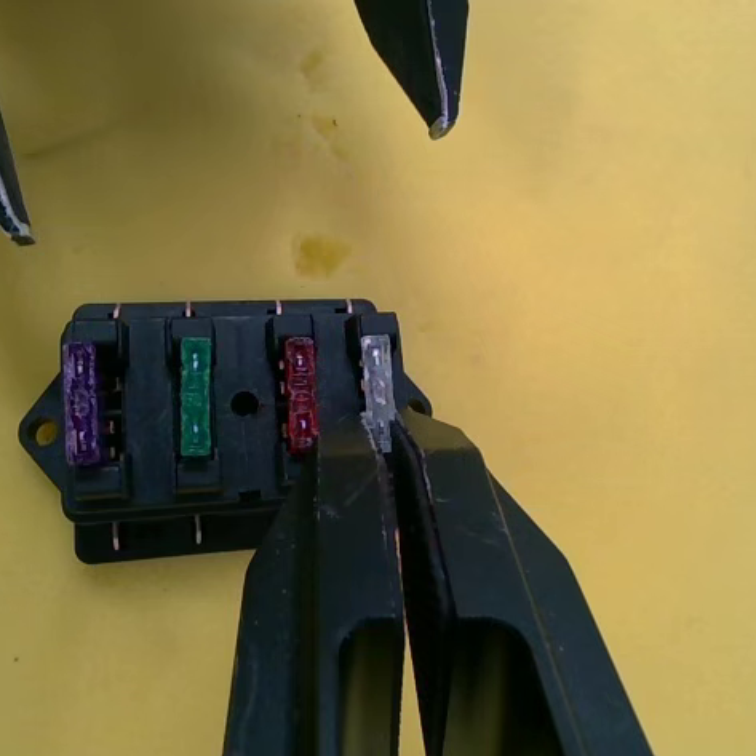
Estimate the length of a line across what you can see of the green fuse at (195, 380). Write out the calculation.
Actual size ≈ 2.3 cm
Opposite edges: (195, 338), (195, 457)
Size in pixels = 457 - 338 = 119 px
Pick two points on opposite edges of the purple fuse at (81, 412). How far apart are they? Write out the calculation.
Actual size ≈ 2.3 cm
Opposite edges: (79, 342), (83, 465)
Size in pixels = √((83 - 79)² + (465 - 342)²) = 123 px
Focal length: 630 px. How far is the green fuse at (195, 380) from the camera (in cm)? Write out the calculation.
Distance from the camera = focal length · actual size / size in pixels = 630 · 2.3 / 119 = 12.2 cm
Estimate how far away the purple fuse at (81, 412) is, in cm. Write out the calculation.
Distance from the camera = focal length · actual size / size in pixels = 630 · 2.3 / 123 = 11.8 cm
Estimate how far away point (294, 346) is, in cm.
12.2
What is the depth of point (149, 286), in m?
0.143
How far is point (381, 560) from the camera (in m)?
0.063
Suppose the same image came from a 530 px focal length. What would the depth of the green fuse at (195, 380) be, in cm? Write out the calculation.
Distance from the camera = focal length · actual size / size in pixels = 530 · 2.3 / 119 = 10.2 cm
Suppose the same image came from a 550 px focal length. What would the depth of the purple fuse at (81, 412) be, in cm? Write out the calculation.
Distance from the camera = focal length · actual size / size in pixels = 550 · 2.3 / 123 = 10.3 cm
